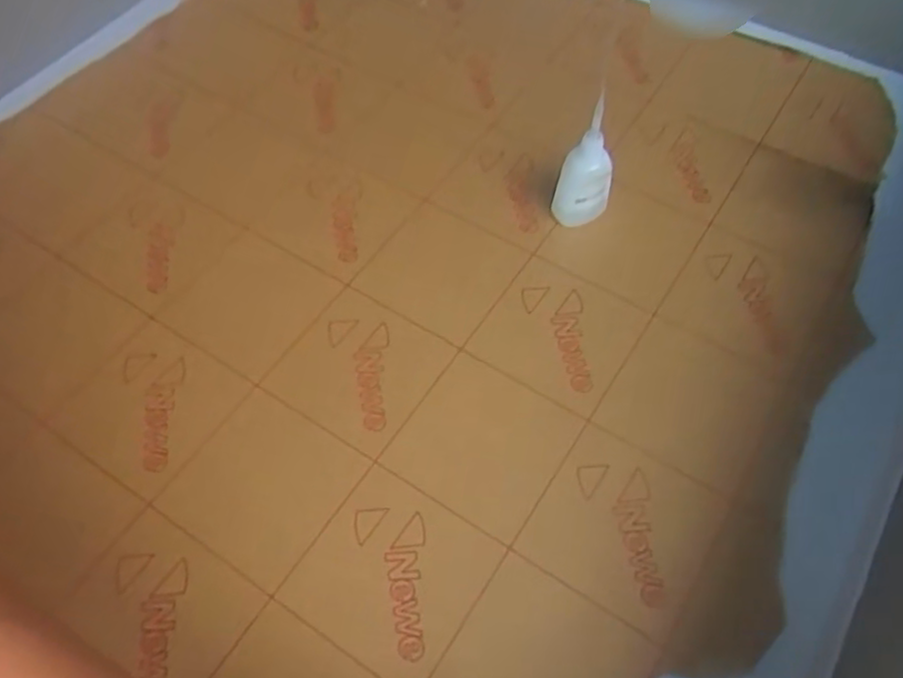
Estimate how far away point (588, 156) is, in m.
0.49
